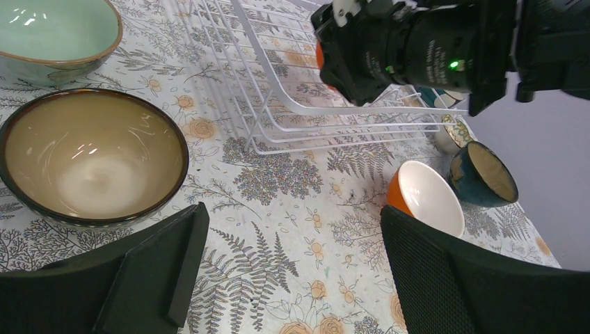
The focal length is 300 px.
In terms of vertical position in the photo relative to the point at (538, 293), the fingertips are further up.
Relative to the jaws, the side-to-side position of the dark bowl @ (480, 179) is 30 cm right.
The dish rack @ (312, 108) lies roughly 13 cm from the fingertips.
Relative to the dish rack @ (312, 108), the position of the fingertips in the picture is lower.
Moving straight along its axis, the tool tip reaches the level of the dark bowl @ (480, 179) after 21 cm.
